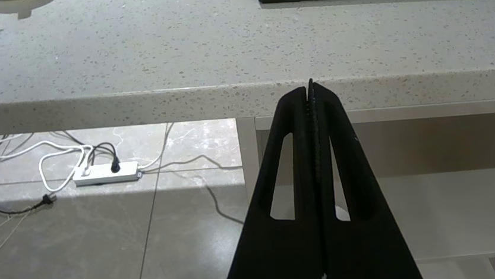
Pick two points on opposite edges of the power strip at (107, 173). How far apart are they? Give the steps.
Real size ≈ 22.2 cm
Endpoints: (72, 177), (138, 170)
Size in the image = √((138 - 72)² + (177 - 170)²) = 66 px
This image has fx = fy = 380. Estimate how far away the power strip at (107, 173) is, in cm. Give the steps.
Distance from the camera = focal length · real size / size in the image = 380 · 22.2 / 66 = 127.8 cm
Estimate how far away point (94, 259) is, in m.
1.093
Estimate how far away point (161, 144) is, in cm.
135.7
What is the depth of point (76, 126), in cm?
34.1
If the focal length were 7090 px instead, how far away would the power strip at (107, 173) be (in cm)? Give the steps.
Distance from the camera = focal length · real size / size in the image = 7090 · 22.2 / 66 = 2384.8 cm
